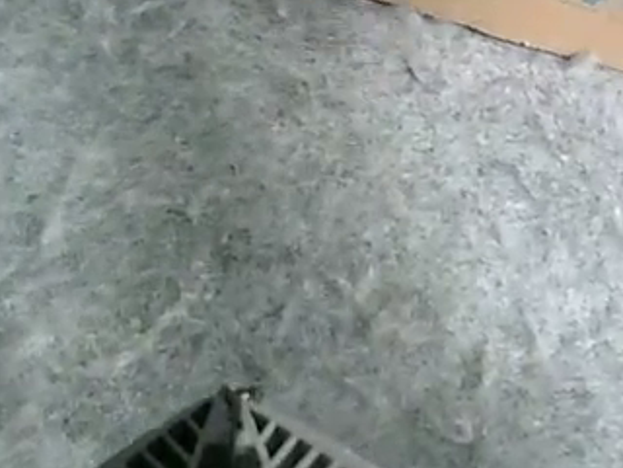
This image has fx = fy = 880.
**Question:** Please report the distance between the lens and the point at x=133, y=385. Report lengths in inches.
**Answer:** About 6.9 in.

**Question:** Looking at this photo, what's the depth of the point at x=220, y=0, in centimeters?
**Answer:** I'd say 23.2 cm.

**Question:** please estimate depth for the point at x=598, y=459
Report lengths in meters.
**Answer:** Close to 0.213 m.

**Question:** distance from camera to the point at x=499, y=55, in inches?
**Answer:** I'd estimate 10.5 in.

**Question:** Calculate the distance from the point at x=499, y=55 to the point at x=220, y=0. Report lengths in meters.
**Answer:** I get 0.086 m.

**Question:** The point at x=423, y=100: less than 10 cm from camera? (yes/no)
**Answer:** no

